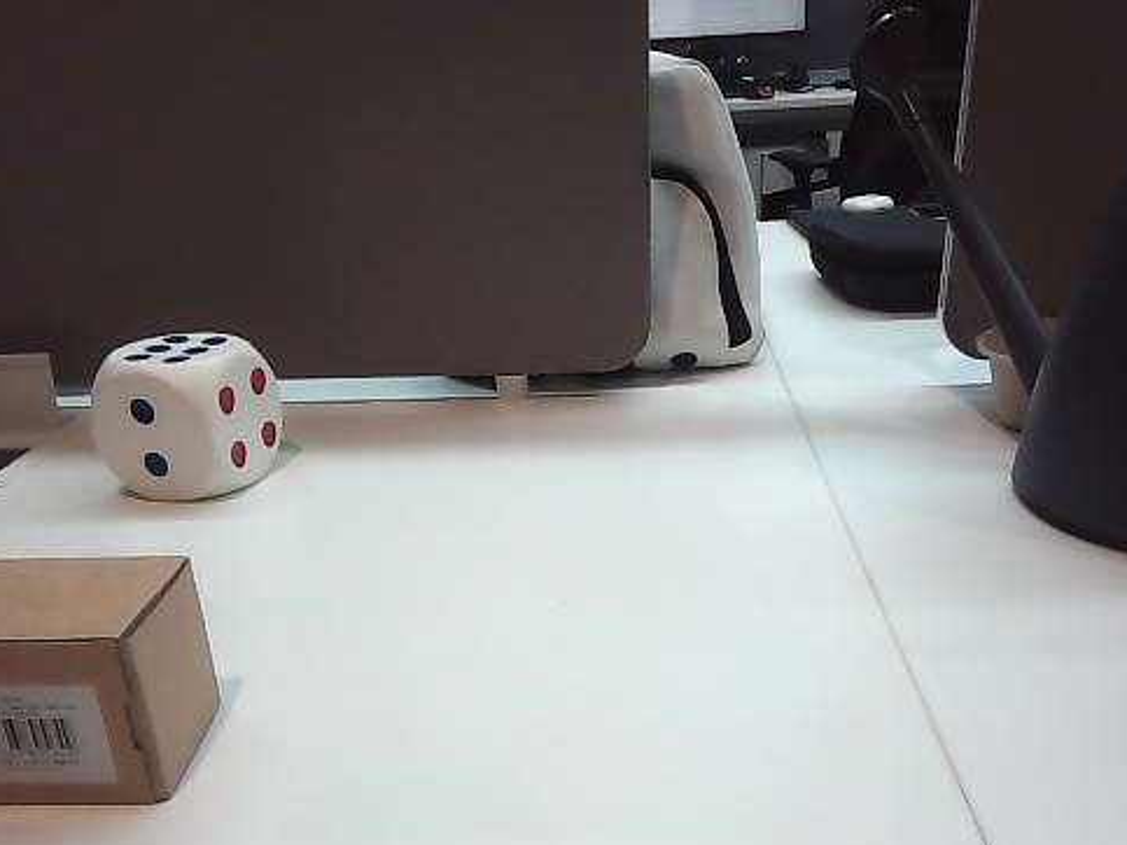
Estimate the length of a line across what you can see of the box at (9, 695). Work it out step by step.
Real size ~ 9.1 cm
Edges: (8, 558), (11, 803)
Apparent size = sqrt((11 - 8)**2 + (803 - 558)**2) = 245 px
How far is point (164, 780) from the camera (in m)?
0.373
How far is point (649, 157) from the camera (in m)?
0.697
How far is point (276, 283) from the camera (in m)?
0.738
